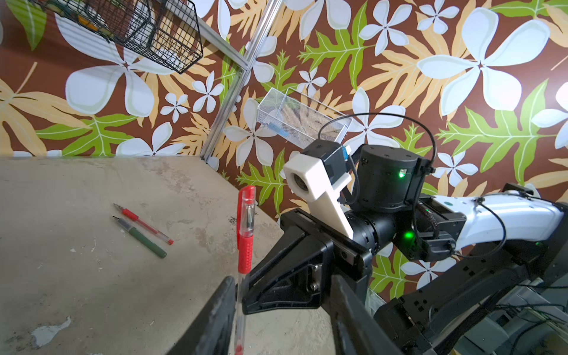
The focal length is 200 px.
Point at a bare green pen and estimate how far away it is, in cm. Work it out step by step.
Location: (123, 222)
Edges: (114, 216), (165, 257)
Size in pixels = sqrt((165 - 114)^2 + (257 - 216)^2) = 65 px
Real size ≈ 12.3 cm
Distance from the camera = focal length * real size / size in pixels = 200 * 12.3 / 65 = 37.8 cm
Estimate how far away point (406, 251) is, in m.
0.243
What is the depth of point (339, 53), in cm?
65.7
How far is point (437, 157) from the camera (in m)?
0.584
